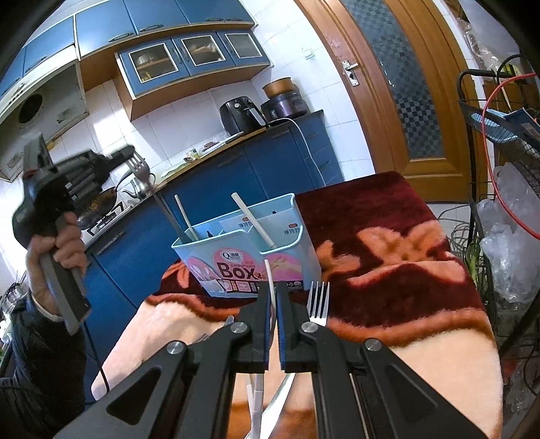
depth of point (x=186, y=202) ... 82 centimetres
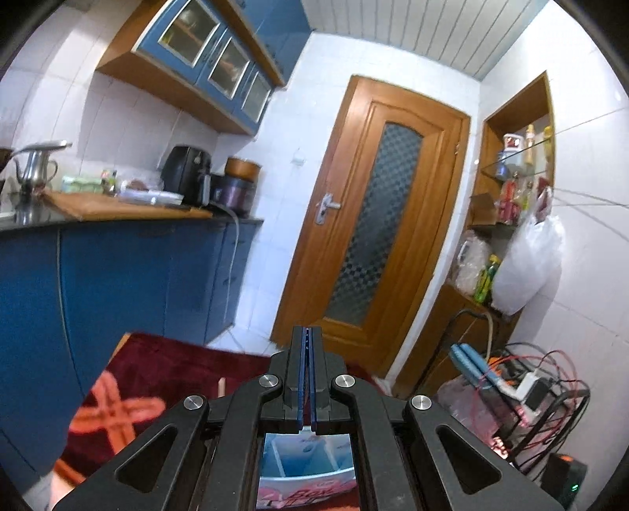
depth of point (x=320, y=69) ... 126 centimetres
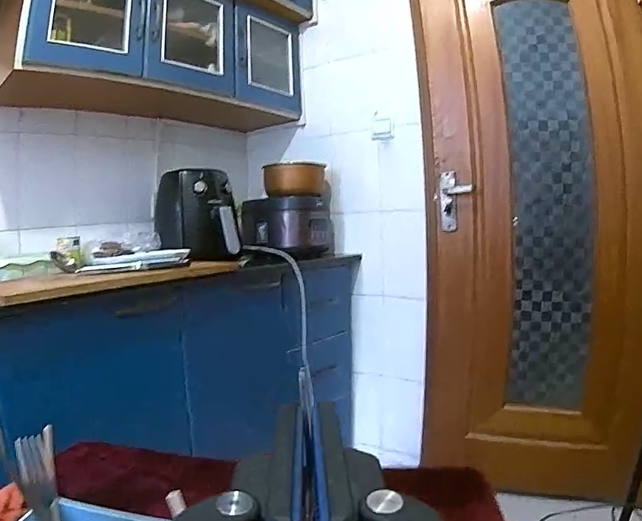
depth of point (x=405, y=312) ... 154 centimetres
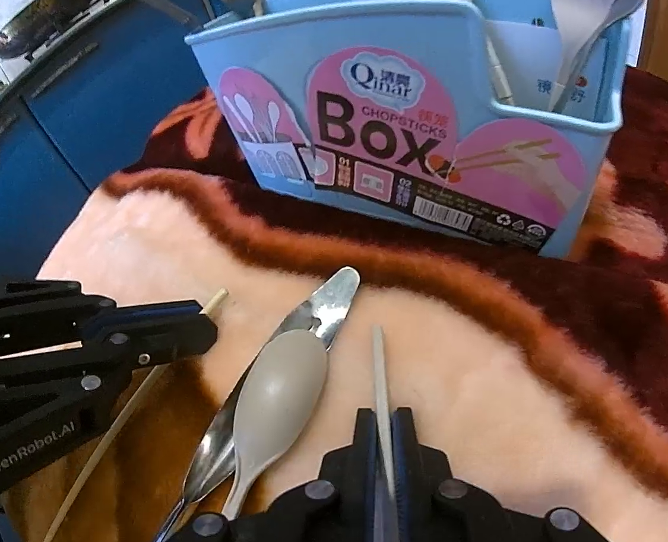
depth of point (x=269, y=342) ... 14 centimetres
